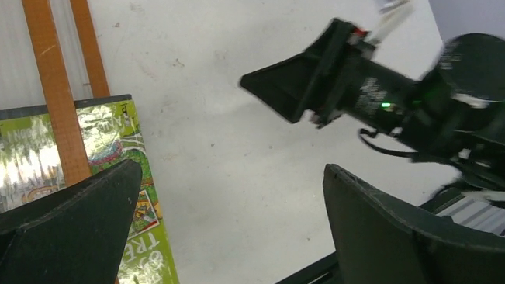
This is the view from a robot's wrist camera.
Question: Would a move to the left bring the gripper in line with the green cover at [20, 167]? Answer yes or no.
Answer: yes

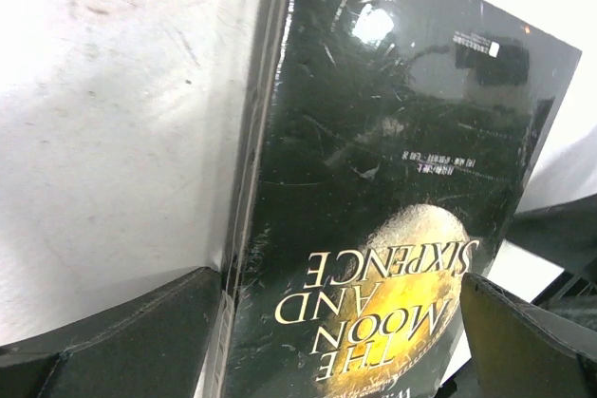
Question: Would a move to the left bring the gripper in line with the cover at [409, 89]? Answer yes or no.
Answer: no

